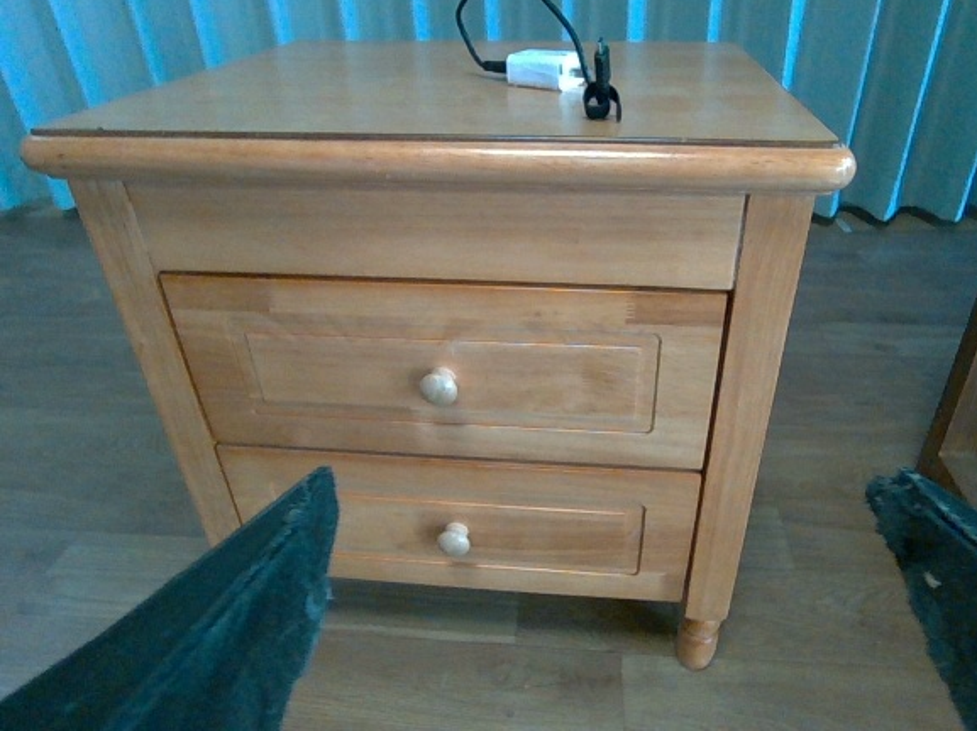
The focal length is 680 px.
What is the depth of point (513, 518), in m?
0.527
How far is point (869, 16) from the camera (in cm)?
135.7
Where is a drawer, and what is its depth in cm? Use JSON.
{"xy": [442, 376], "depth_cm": 44.7}
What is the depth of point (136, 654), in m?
0.063
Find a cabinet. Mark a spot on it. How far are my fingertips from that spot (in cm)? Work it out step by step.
Where the fingertips would meet: at (596, 485), depth ≈ 10.0 cm
Cabinet: at (439, 256), depth ≈ 41.3 cm
Ahead = object depth − fingertip depth = 41.3 − 10.0 = 31.3 cm
Right of the fingertips ≈ -7.1 cm
Down from the fingertips ≈ -7.0 cm
Straight-line distance = √(ahead² + right² + down²) = √(31.3² + (-7.1)² + (-7.0)²) = 32.8 cm
